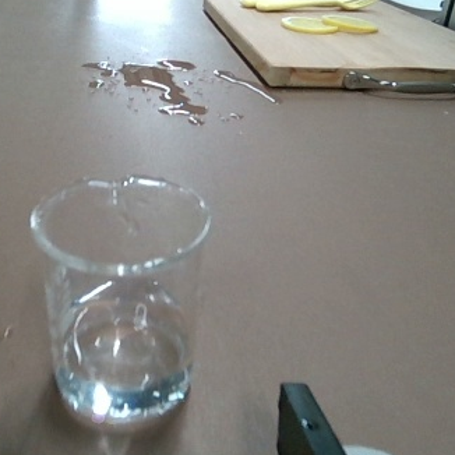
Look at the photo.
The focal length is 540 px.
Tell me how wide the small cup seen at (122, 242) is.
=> approx. 0.054 meters
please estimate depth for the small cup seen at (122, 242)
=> approx. 0.212 meters
